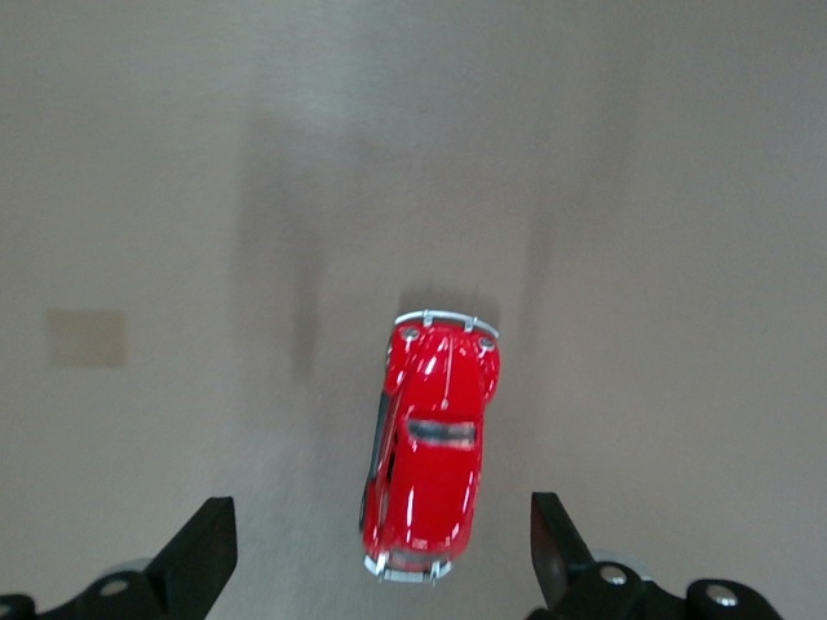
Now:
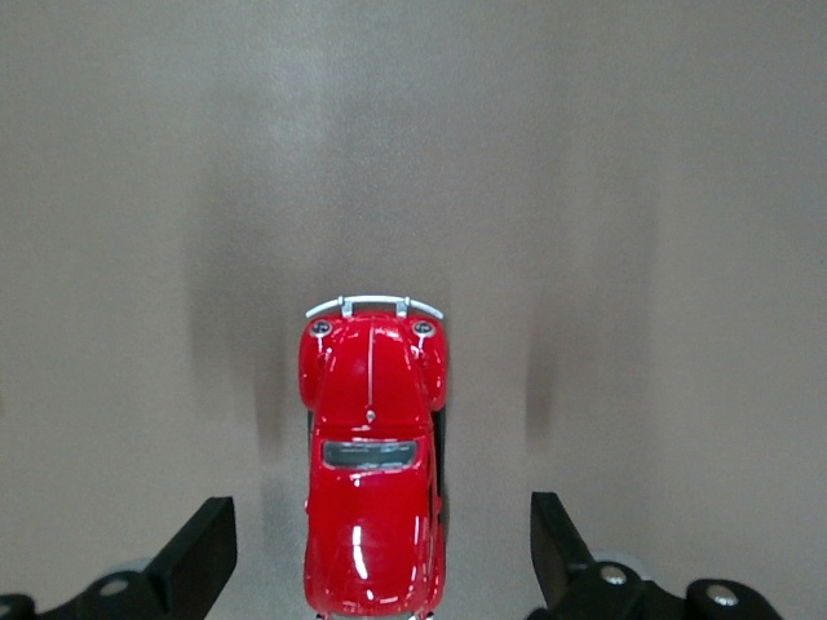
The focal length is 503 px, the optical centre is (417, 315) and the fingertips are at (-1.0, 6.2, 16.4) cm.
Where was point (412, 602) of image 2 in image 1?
[453, 550]
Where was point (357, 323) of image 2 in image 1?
[438, 333]
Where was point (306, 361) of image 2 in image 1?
[396, 357]
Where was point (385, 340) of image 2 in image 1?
[460, 349]
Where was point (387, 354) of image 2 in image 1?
[461, 360]
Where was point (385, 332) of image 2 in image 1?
[461, 343]
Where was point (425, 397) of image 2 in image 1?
[483, 395]
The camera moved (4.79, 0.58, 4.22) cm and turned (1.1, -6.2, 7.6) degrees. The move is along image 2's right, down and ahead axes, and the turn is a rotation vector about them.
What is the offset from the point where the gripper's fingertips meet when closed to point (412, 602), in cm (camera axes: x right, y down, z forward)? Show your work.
In image 1: (453, 550)
Lens distortion: small
With the camera's turn undone = (453, 550) rotated by (-1.1, 6.2, -7.6) degrees = (541, 555)
Shift in x = 541 − 412 = 129 px
Pixels from centre = 541 − 417 = 124 px
Depth = (focal length × move right − pixels from centre × move ahead) ÷ shift = (503 × 4.79 − 124 × 4.22) ÷ 129 = (2409.37 − 523.28) ÷ 129 = 1886.09 ÷ 129 = 14.6 cm
Right of the camera = (x − centre x) × depth ÷ focal length = (412 − 417) × 14.6 ÷ 503 = -0.1 cm
Down from the camera = (y − centre y) × depth ÷ focal length = (602 − 315) × 14.6 ÷ 503 = 8.3 cm
Offset = (right, down, depth) − fingertips = (-0.1, 8.3, 14.6) − (-1.0, 6.2, 16.4) = (0.9, 2.1, -1.8) cm
If I closed now, would that point be between the fingertips? no
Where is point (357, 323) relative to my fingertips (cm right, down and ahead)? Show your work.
In image 1: (438, 333)
Lens distortion: small
With the camera's turn undone = (438, 333) rotated by (-1.1, 6.2, -7.6) degrees = (496, 336)
Shift in x = 496 − 357 = 139 px
Pixels from centre = 496 − 417 = 79 px
Depth = (focal length × move right − pixels from centre × move ahead) ÷ shift = (503 × 4.79 − 79 × 4.22) ÷ 139 = (2409.37 − 333.38) ÷ 139 = 2075.99 ÷ 139 = 14.9 cm
Right of the camera = (x − centre x) × depth ÷ focal length = (357 − 417) × 14.9 ÷ 503 = -1.8 cm
Down from the camera = (y − centre y) × depth ÷ focal length = (323 − 315) × 14.9 ÷ 503 = 0.2 cm
Offset = (right, down, depth) − fingertips = (-1.8, 0.2, 14.9) − (-1.0, 6.2, 16.4) = (-0.8, -6.0, -1.5) cm
If I closed now, would that point be between the fingertips? no
